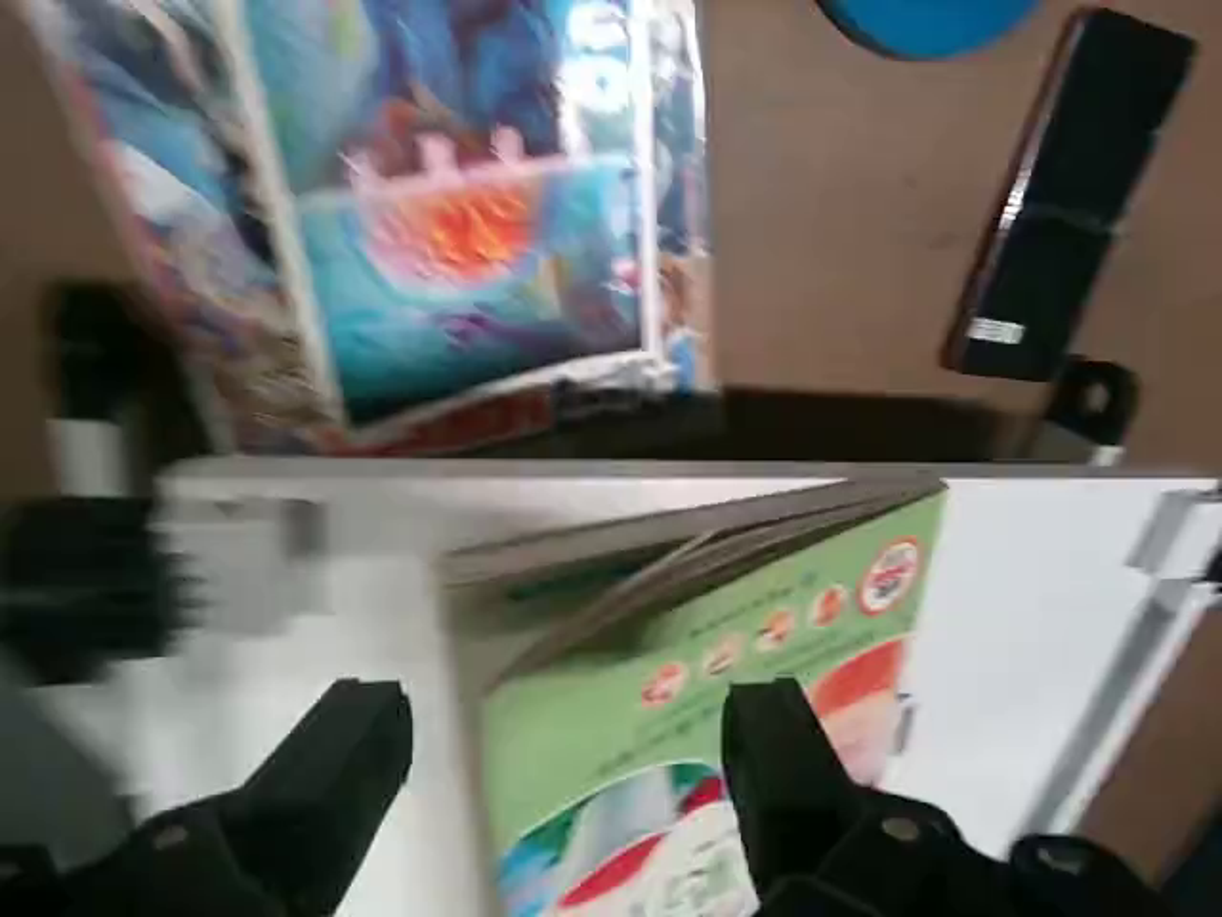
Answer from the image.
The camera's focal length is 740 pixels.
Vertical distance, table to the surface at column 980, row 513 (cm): 11.6
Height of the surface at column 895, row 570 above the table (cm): 13.5
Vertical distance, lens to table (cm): 30.1
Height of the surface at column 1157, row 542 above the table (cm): 11.9
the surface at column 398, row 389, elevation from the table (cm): 3.3
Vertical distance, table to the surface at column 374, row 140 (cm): 3.4
